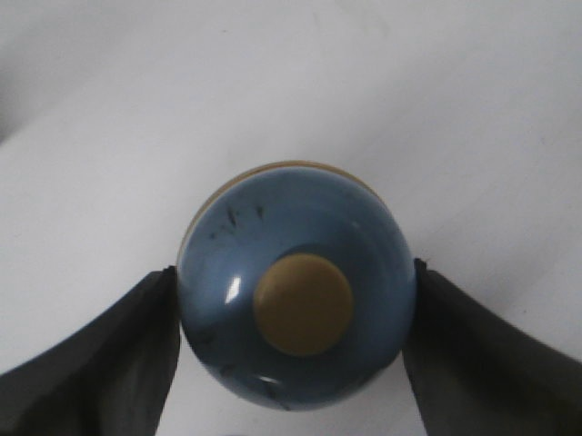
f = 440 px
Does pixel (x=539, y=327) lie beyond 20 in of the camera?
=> No
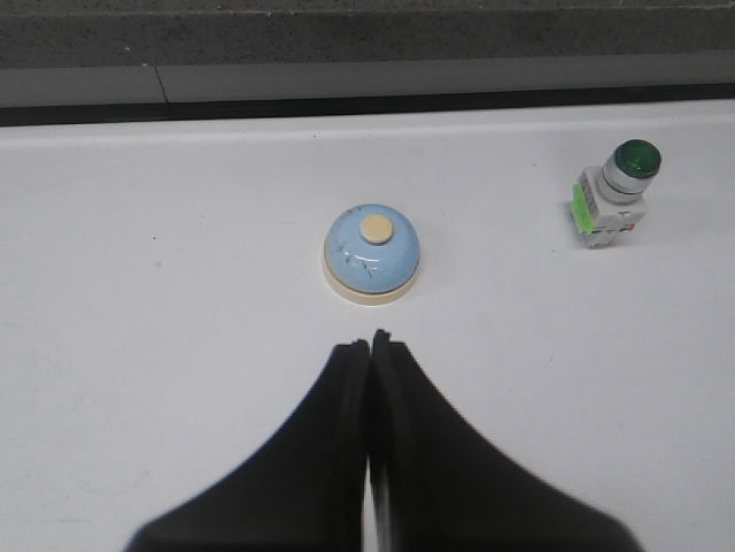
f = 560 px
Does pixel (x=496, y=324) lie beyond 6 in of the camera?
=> Yes
